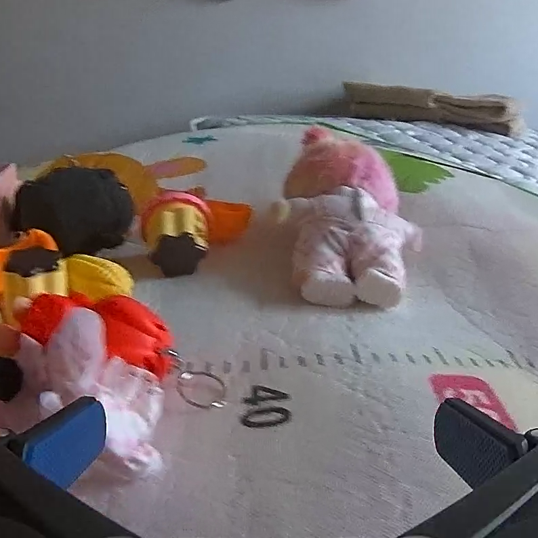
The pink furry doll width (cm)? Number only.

9.2

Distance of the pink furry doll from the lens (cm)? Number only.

34.4

